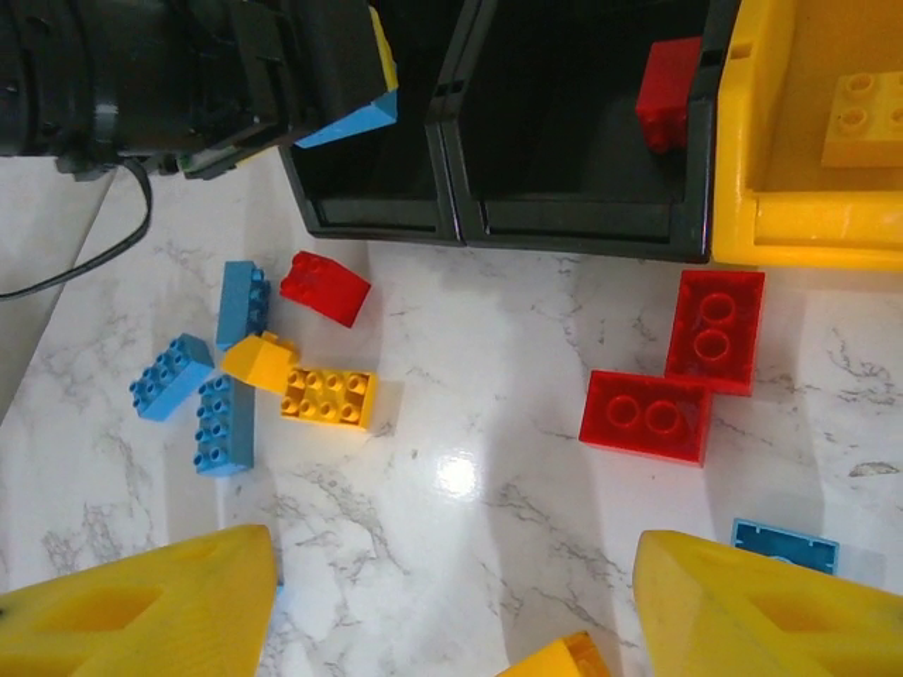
Prompt: Relative to the yellow lego at (333,398), is a leftward gripper move in the camera view a move away from or toward it?
Response: toward

Prompt: If this photo were printed on thin paper, held up to a light and viewed from the back, on which side would the square blue lego at (179,370) be: right or left?
Response: right

Prompt: Name the side of the square blue lego at (179,370) where the yellow lego at (333,398) is, right or left.
Response: right

